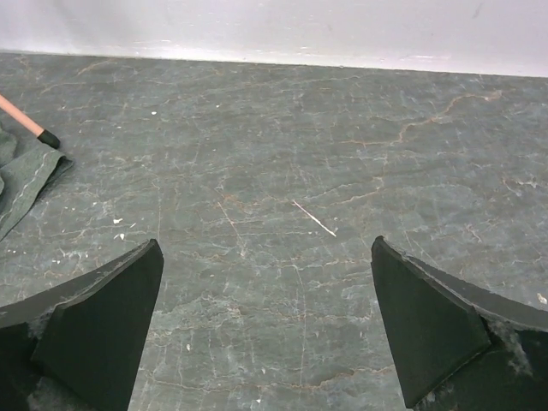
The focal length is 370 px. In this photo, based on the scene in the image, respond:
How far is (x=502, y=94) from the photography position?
53.7 centimetres

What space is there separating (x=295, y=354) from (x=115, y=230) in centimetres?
24.8

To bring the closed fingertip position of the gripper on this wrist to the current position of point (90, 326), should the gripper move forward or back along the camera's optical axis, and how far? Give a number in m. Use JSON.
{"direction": "back", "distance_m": 0.060}

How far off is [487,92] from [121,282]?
1.942ft

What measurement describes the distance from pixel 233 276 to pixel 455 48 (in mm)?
495

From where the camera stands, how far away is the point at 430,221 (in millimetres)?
407

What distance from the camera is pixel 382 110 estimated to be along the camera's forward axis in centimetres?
53.0

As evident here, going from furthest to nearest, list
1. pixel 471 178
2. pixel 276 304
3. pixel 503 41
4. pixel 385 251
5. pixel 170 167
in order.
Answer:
1. pixel 503 41
2. pixel 170 167
3. pixel 471 178
4. pixel 276 304
5. pixel 385 251

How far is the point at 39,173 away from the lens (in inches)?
18.53

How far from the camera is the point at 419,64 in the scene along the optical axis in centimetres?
59.7

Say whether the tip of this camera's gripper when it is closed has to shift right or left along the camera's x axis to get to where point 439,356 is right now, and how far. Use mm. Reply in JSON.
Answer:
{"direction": "right", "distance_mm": 44}

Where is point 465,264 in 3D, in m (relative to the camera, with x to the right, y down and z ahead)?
(0.193, 0.059, 0.373)

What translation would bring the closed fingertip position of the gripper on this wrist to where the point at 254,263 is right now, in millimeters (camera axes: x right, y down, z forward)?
(-17, 43, 239)

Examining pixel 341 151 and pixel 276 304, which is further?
pixel 341 151

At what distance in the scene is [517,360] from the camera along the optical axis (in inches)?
2.46

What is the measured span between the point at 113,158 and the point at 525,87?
0.600 m

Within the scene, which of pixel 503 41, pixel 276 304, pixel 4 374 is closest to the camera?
pixel 4 374

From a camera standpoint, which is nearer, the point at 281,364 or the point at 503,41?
the point at 281,364

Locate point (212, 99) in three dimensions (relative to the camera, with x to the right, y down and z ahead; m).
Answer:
(-0.095, -0.164, 0.572)

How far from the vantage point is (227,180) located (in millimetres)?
465

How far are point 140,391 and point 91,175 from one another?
11.46 inches

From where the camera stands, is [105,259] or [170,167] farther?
[170,167]

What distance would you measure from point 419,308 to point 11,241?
1.558 feet

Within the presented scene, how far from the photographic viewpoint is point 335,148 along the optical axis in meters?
0.488

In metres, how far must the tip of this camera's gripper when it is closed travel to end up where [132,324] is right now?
0.057

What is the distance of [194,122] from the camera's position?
541 mm

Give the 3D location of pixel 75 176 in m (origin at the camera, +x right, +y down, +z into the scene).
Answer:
(-0.264, -0.038, 0.487)
